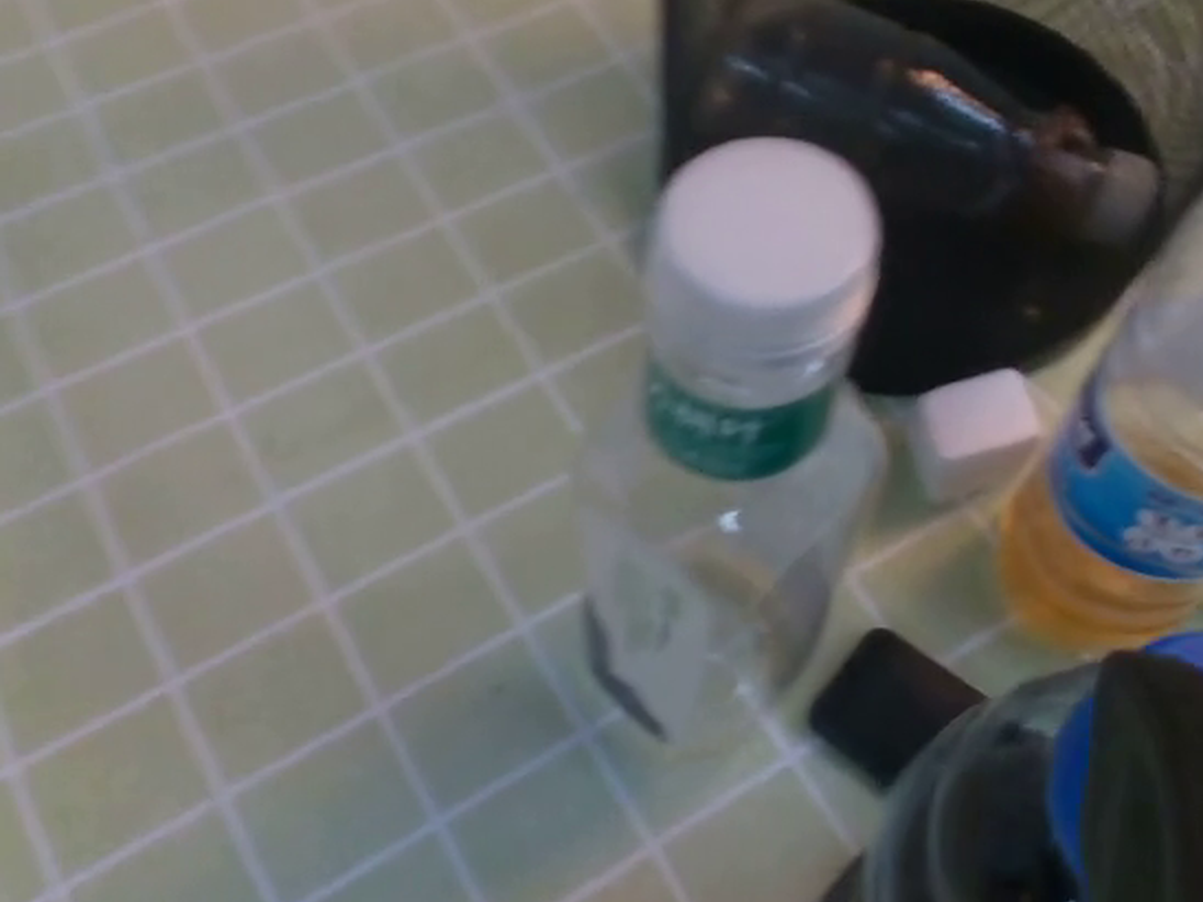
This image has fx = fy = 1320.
the white cap seen at x=769, y=231 measured width (inches) ... 1.6
